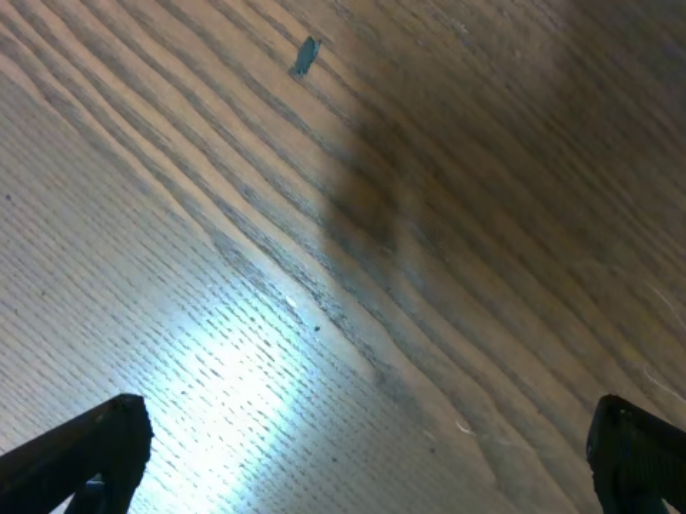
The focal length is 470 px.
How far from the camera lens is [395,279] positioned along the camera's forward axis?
17.1 centimetres

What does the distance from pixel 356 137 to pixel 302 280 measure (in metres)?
0.056

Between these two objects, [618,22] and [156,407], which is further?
[156,407]

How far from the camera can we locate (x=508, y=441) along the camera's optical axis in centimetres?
17.4

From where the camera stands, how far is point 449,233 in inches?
6.57

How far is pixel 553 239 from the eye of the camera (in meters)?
0.163

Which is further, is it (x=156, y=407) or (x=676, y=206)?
(x=156, y=407)

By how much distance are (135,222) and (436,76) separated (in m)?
0.123

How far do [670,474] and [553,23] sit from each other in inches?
5.71

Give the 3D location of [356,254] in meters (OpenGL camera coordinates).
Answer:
(0.005, 0.001, -0.171)

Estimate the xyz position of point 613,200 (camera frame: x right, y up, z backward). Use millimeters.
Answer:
(96, 20, -159)

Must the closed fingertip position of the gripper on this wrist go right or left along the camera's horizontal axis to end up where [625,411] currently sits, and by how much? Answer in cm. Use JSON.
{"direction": "right", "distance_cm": 4.6}

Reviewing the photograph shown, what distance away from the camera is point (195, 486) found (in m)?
0.189

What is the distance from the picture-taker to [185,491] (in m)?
0.190

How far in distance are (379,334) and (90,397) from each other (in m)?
0.119

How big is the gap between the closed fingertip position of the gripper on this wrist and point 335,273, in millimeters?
83

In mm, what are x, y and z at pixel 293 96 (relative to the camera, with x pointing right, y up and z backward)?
(-18, 58, -167)

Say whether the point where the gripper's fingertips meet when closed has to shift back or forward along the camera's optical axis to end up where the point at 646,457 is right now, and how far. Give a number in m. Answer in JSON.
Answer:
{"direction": "back", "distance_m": 0.024}

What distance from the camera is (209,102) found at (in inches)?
6.70

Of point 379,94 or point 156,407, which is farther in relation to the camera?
point 156,407

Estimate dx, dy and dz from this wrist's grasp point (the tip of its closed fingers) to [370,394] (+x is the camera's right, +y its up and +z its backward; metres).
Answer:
(0.008, -0.019, -0.082)

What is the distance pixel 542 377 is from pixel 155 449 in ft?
0.508

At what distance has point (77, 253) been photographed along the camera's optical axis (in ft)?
0.597

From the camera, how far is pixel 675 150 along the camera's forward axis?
0.510ft

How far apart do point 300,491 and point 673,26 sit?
217mm
